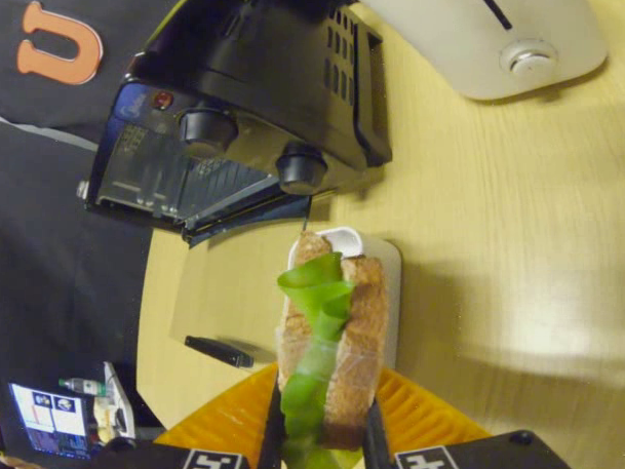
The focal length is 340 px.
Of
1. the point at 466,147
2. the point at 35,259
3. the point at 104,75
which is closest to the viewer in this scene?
the point at 466,147

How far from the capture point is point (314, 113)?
20.1cm

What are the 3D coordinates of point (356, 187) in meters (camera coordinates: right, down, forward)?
(0.037, -0.045, 0.276)

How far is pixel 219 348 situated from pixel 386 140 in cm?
26.4

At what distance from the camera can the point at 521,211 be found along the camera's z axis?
16.9cm

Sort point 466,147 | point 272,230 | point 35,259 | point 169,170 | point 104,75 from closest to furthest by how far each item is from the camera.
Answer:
1. point 466,147
2. point 272,230
3. point 169,170
4. point 104,75
5. point 35,259

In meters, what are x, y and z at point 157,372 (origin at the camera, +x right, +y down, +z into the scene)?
(-0.334, 0.336, 0.599)

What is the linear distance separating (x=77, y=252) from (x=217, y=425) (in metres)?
1.274

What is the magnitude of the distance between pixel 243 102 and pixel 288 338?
13.8 centimetres

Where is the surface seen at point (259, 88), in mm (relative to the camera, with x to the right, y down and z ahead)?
(-31, -96, 173)

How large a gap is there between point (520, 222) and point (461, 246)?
0.141 feet

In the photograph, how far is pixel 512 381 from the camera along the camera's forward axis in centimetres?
14.0

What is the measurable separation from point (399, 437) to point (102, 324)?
131.2 cm

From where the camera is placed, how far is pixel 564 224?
0.481ft

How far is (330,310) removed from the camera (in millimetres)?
103

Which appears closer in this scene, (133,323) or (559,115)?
(559,115)

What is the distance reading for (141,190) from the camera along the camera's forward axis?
0.400 meters

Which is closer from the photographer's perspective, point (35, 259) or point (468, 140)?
point (468, 140)

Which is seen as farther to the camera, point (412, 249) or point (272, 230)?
point (272, 230)

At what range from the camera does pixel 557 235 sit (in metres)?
0.149

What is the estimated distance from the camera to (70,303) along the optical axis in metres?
0.977

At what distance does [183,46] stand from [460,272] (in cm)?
22.2

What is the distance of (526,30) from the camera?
0.117 meters
